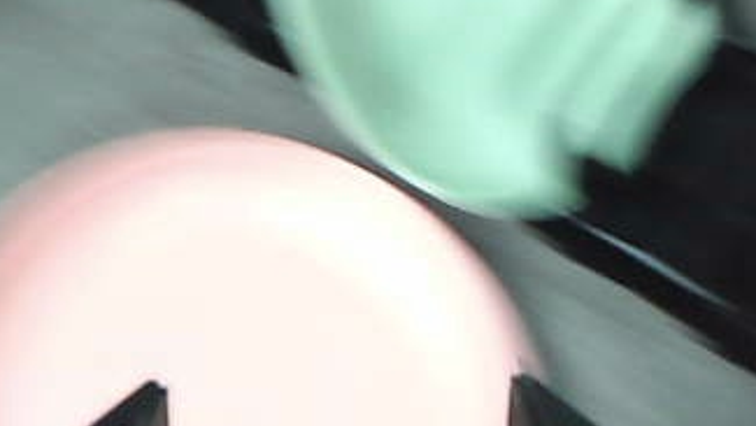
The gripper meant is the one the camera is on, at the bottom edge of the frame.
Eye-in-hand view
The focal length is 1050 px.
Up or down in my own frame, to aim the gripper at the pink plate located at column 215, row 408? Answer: down
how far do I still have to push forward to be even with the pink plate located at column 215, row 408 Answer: 20.5 cm
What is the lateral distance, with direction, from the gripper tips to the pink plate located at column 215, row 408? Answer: 4.2 cm to the left
